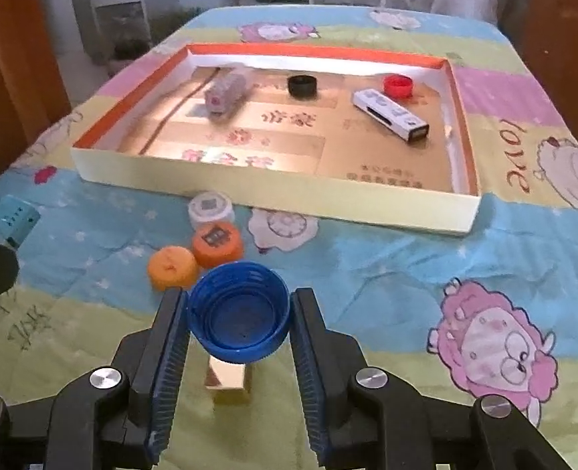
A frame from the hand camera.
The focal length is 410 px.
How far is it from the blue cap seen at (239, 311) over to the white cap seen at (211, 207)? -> It's about 5.9 in.
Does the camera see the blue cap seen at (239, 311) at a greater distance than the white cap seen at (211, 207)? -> no
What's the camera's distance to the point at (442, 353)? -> Roughly 7.8 in.
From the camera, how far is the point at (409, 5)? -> It's roughly 48.7 in from the lens.
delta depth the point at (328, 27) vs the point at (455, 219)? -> 12.3 in more distance.
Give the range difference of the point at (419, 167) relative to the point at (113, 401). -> Around 9.0 in deeper.
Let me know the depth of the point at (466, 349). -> 7.8 in.
